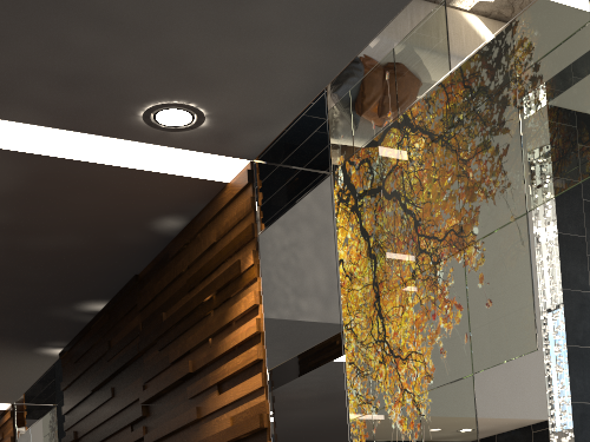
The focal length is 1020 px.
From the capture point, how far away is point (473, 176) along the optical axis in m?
4.67

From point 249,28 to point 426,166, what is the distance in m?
2.20

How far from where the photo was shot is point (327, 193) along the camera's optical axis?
3.83 meters

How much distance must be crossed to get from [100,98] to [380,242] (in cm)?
232

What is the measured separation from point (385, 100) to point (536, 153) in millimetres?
1150

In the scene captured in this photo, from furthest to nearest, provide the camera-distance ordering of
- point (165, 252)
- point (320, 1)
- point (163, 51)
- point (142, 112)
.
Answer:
point (165, 252) → point (142, 112) → point (163, 51) → point (320, 1)

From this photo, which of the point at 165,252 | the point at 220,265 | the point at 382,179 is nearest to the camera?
the point at 220,265

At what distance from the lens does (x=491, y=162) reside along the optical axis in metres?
4.57

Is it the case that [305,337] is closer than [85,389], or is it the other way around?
[305,337]

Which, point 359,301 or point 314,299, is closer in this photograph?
point 314,299

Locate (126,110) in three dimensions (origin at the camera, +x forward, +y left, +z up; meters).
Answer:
(3.37, 0.50, 0.31)

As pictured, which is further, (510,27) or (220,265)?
(510,27)

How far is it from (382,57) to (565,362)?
23.7 ft

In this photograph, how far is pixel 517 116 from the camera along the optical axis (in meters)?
4.45

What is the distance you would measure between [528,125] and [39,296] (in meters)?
2.38

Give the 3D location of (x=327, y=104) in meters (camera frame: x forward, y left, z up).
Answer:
(3.38, -0.10, 0.34)

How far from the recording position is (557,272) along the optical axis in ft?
32.9

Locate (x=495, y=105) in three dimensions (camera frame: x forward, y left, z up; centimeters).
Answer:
(460, -85, 47)

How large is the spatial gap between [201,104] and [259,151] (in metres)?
0.38

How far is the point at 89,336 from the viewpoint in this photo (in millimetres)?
5531

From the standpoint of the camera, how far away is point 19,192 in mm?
3911

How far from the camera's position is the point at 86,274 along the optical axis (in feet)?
15.7

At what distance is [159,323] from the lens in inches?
176
